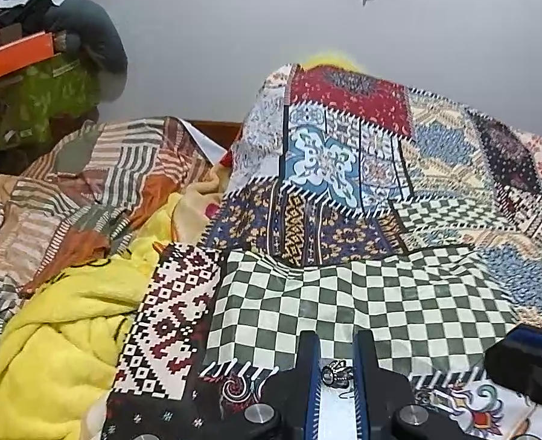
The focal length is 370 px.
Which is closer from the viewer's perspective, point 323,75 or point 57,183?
point 323,75

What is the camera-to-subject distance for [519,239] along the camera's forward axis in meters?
0.398

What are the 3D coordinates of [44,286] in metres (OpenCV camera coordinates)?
(-0.237, 0.061, 0.326)

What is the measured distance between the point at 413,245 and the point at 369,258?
0.055 m

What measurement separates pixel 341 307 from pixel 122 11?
1545mm

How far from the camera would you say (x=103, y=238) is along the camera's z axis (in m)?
0.619

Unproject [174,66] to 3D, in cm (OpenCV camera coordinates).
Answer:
(-42.2, -63.5, 142.2)

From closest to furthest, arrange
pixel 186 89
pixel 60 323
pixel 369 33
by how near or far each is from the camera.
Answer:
pixel 60 323 < pixel 369 33 < pixel 186 89

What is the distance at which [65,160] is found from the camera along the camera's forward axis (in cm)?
85.4

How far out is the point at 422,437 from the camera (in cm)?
6.3

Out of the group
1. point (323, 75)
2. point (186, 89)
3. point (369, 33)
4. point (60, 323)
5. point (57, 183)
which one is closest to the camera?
point (60, 323)

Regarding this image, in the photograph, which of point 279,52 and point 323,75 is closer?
point 323,75

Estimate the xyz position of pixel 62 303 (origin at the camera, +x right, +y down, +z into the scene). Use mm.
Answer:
(-206, 74, 312)

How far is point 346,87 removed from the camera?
666 mm

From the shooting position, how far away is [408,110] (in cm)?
68.3

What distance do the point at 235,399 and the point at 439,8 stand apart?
4.688ft

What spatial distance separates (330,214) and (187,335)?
275mm

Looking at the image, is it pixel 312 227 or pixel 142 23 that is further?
pixel 142 23

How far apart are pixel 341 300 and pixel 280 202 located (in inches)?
8.13

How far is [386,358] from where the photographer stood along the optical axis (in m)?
0.250

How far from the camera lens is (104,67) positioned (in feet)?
4.526

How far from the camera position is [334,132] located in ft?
1.899

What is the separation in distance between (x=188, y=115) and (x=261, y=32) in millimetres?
473
